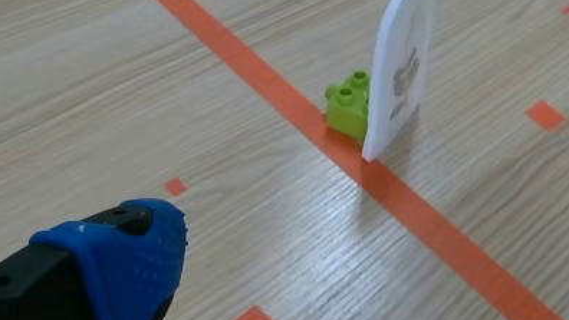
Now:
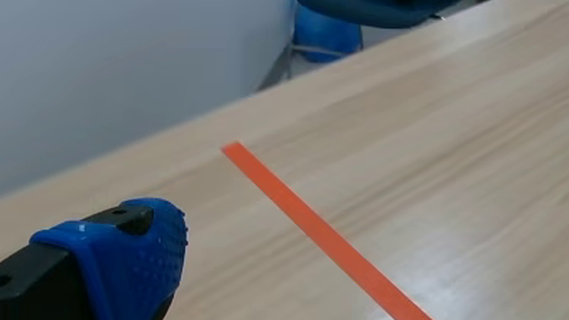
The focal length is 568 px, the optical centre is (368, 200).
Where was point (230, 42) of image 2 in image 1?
out of view
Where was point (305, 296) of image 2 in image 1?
[196, 111]
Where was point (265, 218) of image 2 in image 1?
[148, 22]
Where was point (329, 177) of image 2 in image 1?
out of view
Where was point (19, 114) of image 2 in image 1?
out of view
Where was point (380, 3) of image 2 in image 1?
out of view
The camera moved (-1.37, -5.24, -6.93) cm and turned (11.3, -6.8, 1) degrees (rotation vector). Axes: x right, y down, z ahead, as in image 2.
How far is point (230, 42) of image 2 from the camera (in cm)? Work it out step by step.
In image 1: out of view, so can't triangulate
Depth by eye ≈ 157.9 cm
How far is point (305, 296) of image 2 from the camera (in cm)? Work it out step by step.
In image 1: (196, 111)
Lens distortion: small
Without the rotation = (196, 111) rotated by (-11.3, 6.8, -1) degrees = (268, 227)
Disparity in y = 227 - 296 = -69 px
Pixels from centre = 227 - 200 = 27 px
Depth = (focal length · move down - pixels from centre · move ahead) / disparity = (568 · (-5.24) - 27 · (-6.93)) / (-69) = (-2976.32 - (-187.11)) / (-69) = -2789.21 / (-69) = 40.4 cm
